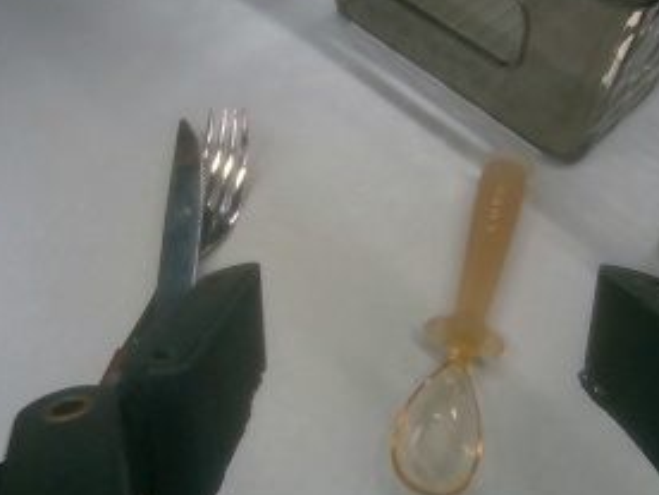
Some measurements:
- Please identify which of pixel <633, 233> and pixel <607, 20> is nearest the camera.
= pixel <607, 20>
- Distance of pixel <624, 386> relative to pixel <478, 225>? (Unit: inches) Just the number.
= 4.3
- Can you tell me which is farther away, pixel <478, 225> or pixel <395, 46>?
= pixel <395, 46>
